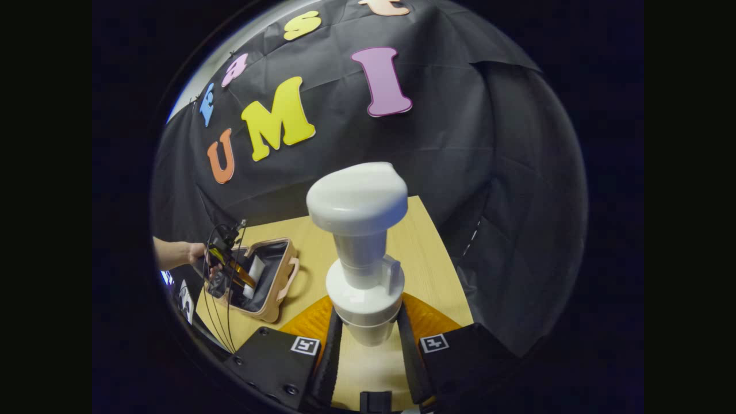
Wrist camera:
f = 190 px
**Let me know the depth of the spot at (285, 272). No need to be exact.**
499 mm

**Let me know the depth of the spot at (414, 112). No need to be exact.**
596 mm

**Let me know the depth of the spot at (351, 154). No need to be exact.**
705 mm

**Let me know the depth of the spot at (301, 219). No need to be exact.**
857 mm

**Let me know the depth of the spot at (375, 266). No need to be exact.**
79 mm

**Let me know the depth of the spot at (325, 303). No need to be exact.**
118 mm

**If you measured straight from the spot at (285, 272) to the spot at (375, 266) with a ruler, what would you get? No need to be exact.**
505 mm

